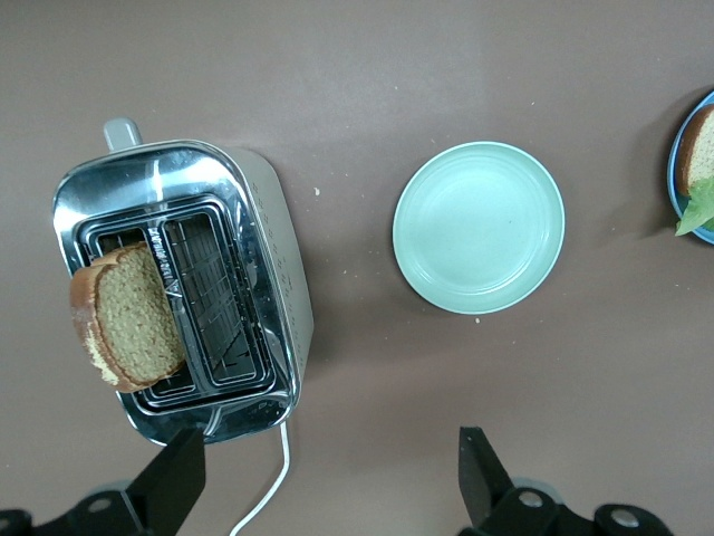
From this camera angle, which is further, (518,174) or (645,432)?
(645,432)

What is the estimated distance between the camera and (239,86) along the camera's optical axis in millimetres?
471

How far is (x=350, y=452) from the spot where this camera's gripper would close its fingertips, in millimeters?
459

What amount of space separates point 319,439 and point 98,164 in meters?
0.425

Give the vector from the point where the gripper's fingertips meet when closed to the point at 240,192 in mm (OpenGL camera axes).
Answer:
(-79, 122, -156)

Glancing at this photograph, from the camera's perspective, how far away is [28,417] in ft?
1.819

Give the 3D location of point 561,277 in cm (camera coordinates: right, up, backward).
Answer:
(25.1, -0.6, -53.7)

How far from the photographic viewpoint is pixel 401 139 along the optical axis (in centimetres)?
49.1

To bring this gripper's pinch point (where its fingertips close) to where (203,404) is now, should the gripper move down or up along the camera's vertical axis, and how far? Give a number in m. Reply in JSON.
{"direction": "down", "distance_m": 0.047}

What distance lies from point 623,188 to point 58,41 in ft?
2.142

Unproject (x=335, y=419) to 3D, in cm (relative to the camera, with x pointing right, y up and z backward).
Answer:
(-3.4, -19.4, -57.3)

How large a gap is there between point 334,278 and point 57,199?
291mm

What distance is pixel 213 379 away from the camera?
13.93 inches

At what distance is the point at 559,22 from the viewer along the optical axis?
0.467 meters

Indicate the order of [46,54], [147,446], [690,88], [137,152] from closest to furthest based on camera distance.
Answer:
[137,152]
[46,54]
[690,88]
[147,446]

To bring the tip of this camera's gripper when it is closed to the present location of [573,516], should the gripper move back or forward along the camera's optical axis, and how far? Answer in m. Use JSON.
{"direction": "back", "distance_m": 0.058}

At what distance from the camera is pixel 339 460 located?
588mm

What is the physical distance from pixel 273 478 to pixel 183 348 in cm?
31.0

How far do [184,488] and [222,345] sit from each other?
0.782 feet

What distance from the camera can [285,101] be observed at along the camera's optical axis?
1.564ft

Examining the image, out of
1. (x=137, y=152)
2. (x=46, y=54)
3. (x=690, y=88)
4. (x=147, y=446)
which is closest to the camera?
(x=137, y=152)

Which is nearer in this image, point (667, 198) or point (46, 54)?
point (46, 54)

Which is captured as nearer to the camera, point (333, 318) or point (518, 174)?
point (518, 174)

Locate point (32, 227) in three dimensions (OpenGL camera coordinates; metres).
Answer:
(-0.382, 0.053, -0.499)

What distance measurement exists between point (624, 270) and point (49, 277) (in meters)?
0.703

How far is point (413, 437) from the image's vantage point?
583 millimetres

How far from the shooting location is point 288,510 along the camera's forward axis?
0.604 metres
